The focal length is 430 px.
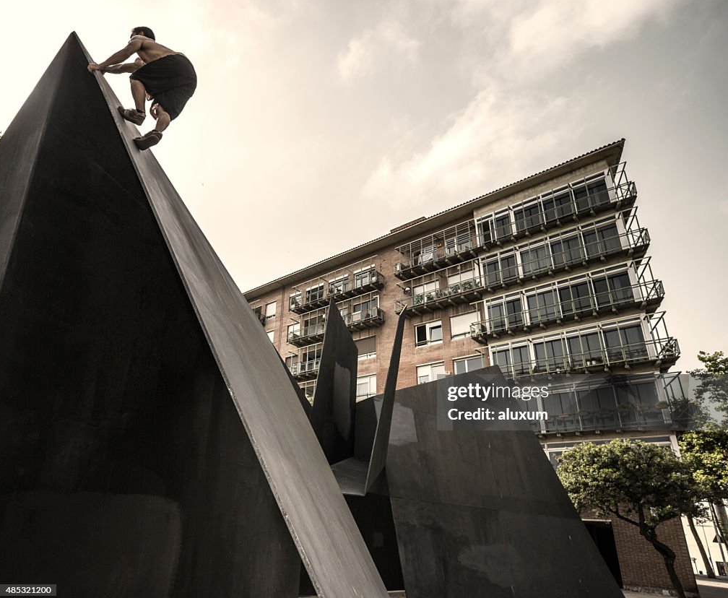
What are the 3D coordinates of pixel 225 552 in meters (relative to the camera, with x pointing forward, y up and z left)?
(4.04, -2.37, 1.29)

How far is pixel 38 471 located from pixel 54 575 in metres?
0.66

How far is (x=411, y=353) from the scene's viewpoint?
2891 centimetres

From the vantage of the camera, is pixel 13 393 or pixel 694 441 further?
pixel 694 441

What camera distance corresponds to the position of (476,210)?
29.4 m

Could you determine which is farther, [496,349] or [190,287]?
[496,349]

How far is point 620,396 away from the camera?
2041 cm

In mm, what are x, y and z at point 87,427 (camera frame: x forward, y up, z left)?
(3018, -899, 1927)

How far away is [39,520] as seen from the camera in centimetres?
268

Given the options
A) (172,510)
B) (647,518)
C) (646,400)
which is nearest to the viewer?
(172,510)

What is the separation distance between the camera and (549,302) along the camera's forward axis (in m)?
24.4

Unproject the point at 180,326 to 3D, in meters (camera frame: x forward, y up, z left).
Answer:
(3.85, -0.25, 1.63)

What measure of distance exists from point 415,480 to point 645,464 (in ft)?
41.4

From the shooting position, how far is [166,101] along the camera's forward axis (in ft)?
12.5

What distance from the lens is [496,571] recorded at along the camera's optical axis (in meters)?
6.82

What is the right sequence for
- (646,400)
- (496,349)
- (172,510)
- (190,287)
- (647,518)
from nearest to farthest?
(190,287) → (172,510) → (647,518) → (646,400) → (496,349)

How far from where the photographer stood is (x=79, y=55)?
333 cm

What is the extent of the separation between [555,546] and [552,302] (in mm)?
18567

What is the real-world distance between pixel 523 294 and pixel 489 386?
1850 cm

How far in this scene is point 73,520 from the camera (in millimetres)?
2855

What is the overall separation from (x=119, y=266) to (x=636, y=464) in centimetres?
1793

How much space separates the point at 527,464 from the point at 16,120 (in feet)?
29.4

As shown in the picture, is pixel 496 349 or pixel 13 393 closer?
pixel 13 393
